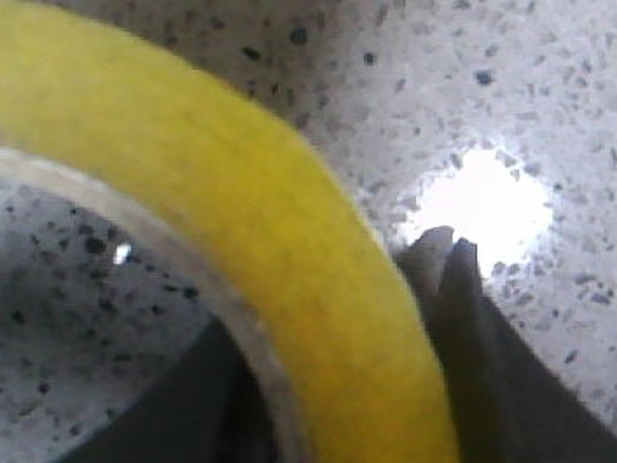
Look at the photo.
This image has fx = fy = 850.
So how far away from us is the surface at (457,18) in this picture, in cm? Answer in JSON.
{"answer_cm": 13.0}
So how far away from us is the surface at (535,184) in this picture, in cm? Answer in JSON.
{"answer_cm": 13.2}
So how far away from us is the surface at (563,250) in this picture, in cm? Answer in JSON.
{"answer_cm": 13.3}
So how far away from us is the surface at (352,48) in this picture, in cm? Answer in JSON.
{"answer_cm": 13.1}
